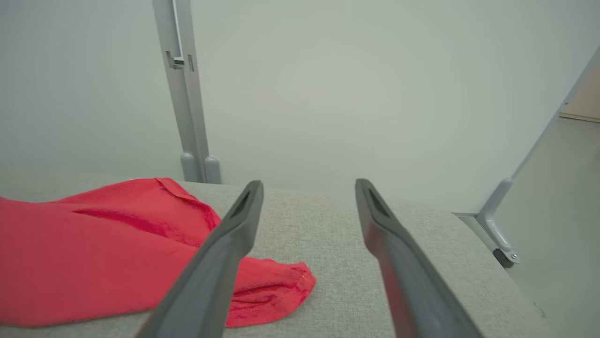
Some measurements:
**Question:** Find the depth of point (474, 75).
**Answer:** about 536 millimetres

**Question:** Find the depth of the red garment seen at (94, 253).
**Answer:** about 202 millimetres

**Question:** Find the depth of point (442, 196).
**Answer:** about 737 millimetres

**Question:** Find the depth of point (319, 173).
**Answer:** about 681 millimetres

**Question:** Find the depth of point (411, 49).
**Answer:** about 504 millimetres

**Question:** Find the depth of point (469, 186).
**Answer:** about 715 millimetres

